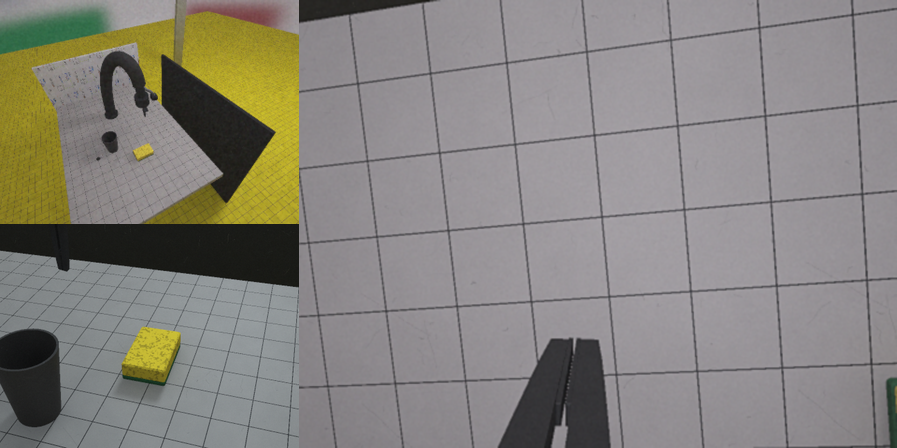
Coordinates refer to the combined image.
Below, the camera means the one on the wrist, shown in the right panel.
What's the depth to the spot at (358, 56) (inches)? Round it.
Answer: 8 in
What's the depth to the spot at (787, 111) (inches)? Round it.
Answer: 8 in
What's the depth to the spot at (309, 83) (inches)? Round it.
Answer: 9 in
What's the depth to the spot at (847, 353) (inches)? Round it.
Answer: 8 in
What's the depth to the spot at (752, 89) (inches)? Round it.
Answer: 8 in
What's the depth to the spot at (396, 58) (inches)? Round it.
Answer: 8 in
